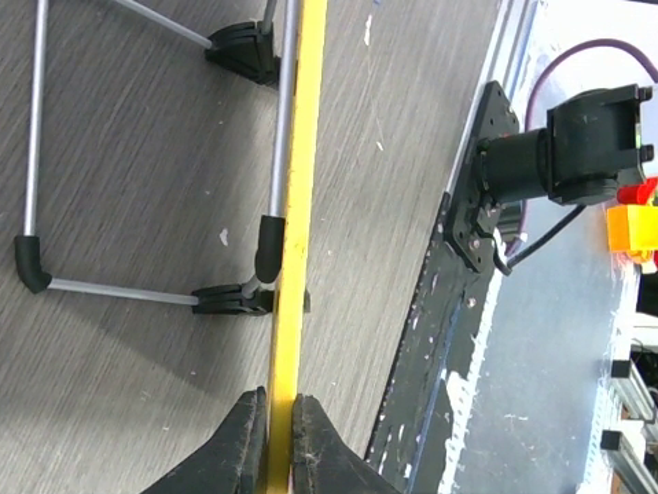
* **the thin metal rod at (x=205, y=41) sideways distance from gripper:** 4.3 centimetres to the left
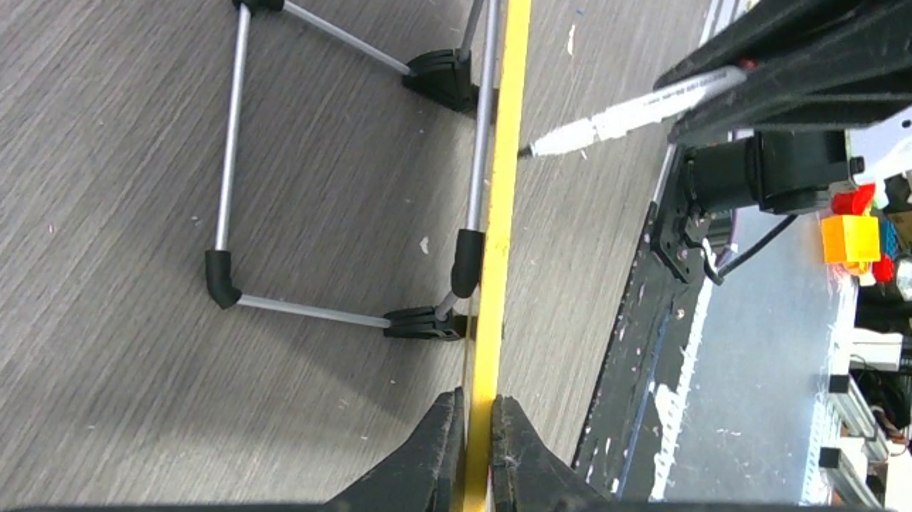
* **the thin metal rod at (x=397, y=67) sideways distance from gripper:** 4.6 centimetres to the left
